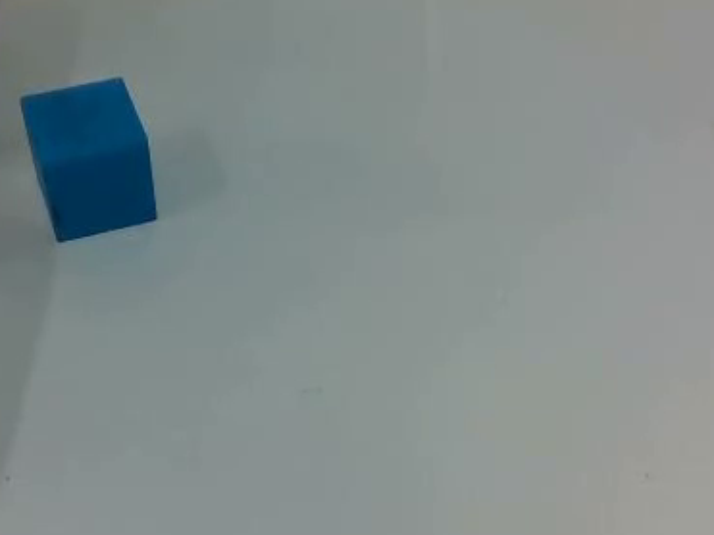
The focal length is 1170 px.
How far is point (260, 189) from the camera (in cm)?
56.8
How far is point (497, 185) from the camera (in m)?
0.565
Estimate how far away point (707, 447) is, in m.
0.464
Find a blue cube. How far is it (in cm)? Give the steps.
Pixel: (83, 129)
Edges: (75, 88), (109, 230)
Size in pixels = √((109 − 75)² + (230 − 88)²) = 146 px
Real size ≈ 6.6 cm
Distance = focal length × real size / size in pixels = 1170 × 6.6 / 146 = 52.9 cm
